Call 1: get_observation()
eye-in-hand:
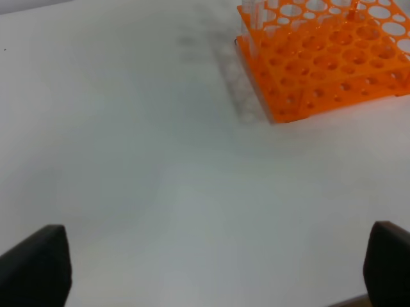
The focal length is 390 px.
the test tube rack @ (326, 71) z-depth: 40.9 centimeters
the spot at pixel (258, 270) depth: 33.1 centimeters
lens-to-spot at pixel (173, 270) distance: 33.3 centimeters
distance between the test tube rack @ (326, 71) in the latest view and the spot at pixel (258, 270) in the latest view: 21.7 centimeters
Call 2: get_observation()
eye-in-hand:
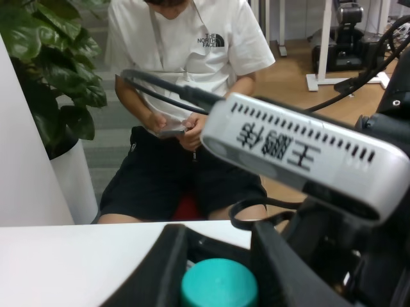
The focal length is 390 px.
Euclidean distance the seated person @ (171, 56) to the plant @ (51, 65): 39.8 centimeters
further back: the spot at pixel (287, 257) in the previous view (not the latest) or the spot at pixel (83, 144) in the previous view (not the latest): The spot at pixel (83, 144) in the previous view (not the latest)
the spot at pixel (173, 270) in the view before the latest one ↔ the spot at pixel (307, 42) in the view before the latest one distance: 29.7 centimeters
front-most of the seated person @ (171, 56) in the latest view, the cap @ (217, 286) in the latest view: The cap
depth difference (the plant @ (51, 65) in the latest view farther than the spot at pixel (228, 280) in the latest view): 116.3 centimeters
